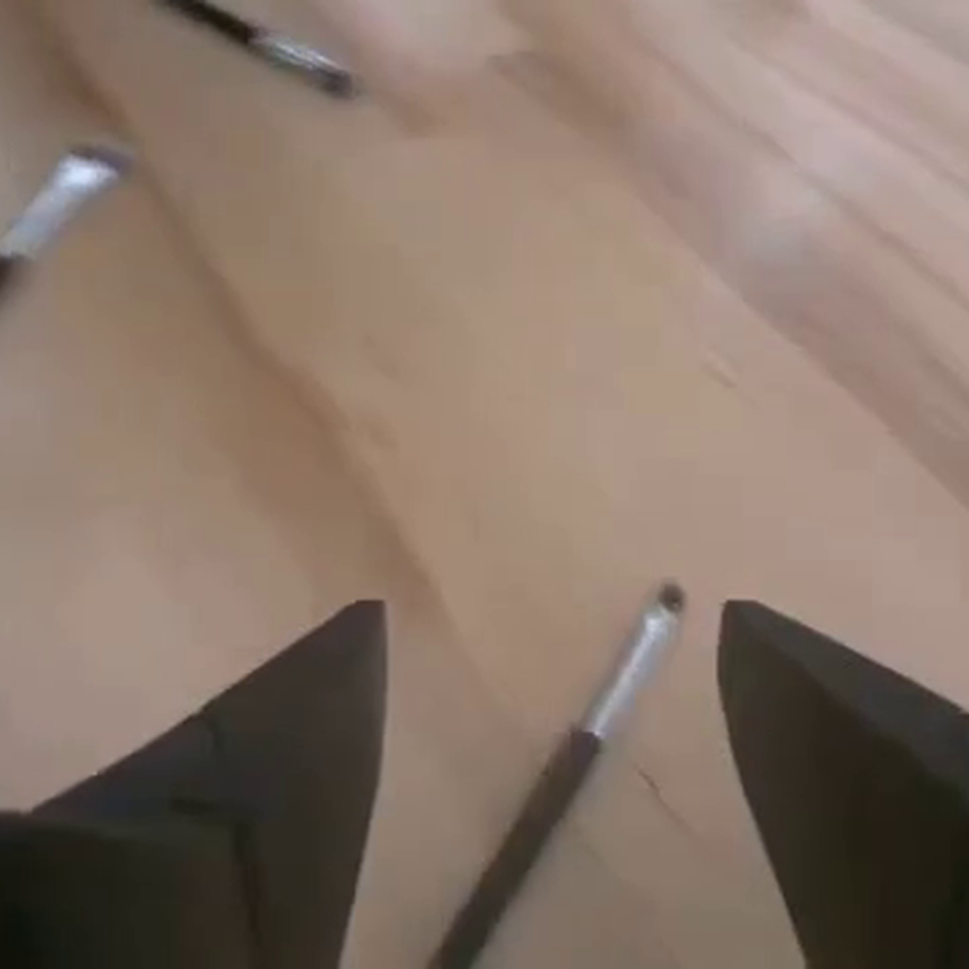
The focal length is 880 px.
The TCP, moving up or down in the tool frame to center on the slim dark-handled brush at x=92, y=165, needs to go 5.4 cm up.
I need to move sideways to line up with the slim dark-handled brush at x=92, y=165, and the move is 12.0 cm to the left.
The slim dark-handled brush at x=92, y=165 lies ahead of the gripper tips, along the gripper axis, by 16.7 cm.
